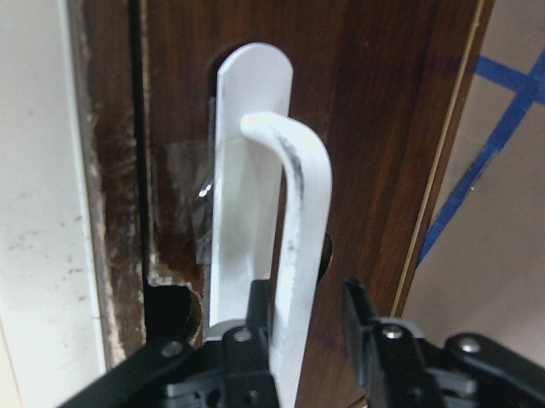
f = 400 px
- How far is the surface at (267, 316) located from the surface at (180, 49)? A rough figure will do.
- 3 inches
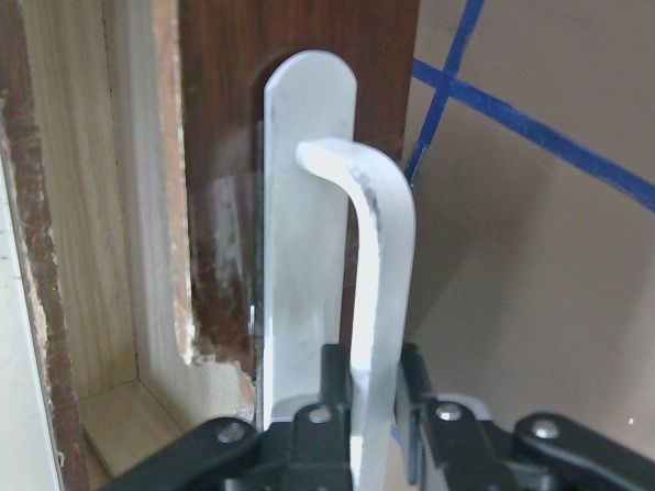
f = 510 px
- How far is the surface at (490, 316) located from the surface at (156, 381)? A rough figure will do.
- 10 inches
